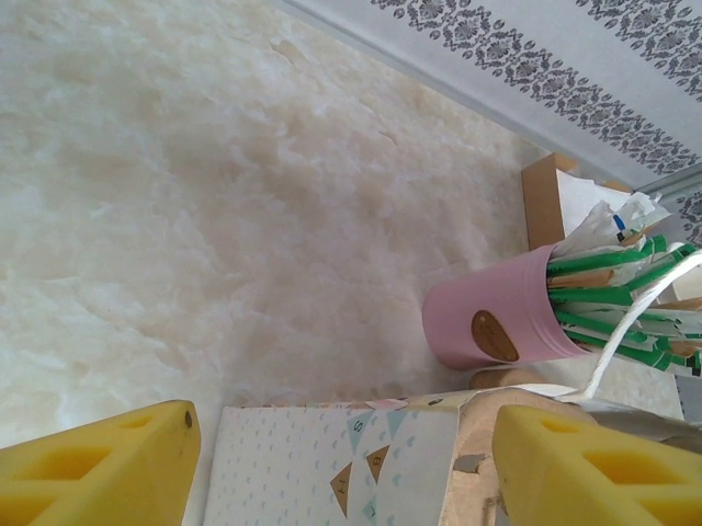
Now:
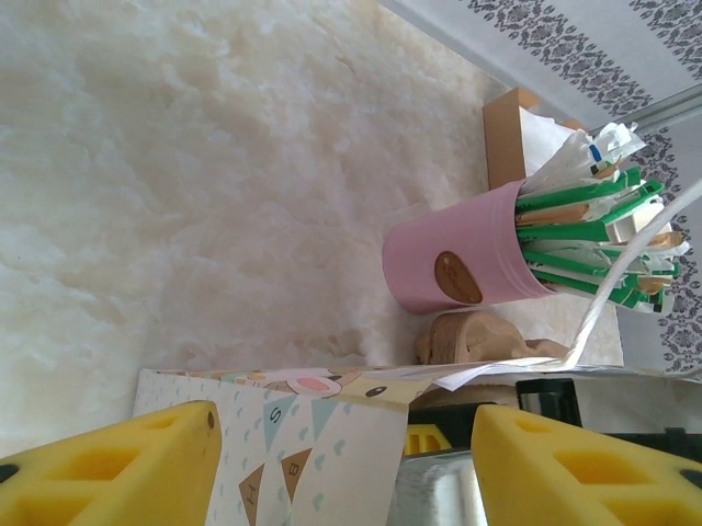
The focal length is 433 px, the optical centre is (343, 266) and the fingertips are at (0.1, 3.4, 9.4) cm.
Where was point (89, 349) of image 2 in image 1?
[158, 391]
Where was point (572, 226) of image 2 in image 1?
[599, 290]
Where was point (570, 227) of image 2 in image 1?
[598, 291]
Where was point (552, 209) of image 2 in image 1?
[580, 274]
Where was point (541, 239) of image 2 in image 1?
[571, 301]
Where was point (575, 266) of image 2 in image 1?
[606, 328]
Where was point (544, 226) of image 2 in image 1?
[574, 289]
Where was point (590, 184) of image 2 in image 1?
[615, 251]
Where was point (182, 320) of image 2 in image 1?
[237, 369]
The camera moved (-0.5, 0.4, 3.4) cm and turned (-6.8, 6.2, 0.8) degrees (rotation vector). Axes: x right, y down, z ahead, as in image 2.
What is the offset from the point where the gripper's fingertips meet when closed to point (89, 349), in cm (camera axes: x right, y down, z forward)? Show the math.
In image 1: (158, 391)
Lens distortion: small, but the point shifts too little to triangulate reliably
Depth by eye ≈ 28.7 cm
Right of the camera ≈ -17.1 cm
Down from the camera ≈ 5.5 cm
Offset = (right, down, depth) − fingertips = (-17.1, 5.5, 28.7) − (0.1, 3.4, 9.4) = (-17.2, 2.1, 19.3) cm
Between the fingers? no
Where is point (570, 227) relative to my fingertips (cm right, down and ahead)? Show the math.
In image 1: (598, 291)
Lens distortion: small
Corrected for the turn = (598, 291) rotated by (6.8, -6.2, -0.8) degrees = (539, 236)
Disparity in x = 539 − 570 = -31 px
Pixels from centre = 539 − 343 = 196 px
Depth = (focal length × move right − pixels from centre × move ahead) / disparity = (433 × (-0.5) − 196 × 3.4) / (-31) = (-216.5 − 666.4) / (-31) = -882.9 / (-31) = 28.5 cm
Right of the camera ≈ 15.1 cm
Down from the camera ≈ -2.6 cm
Offset = (right, down, depth) − fingertips = (15.1, -2.6, 28.5) − (0.1, 3.4, 9.4) = (15.0, -6.0, 19.1) cm
Between the fingers? no
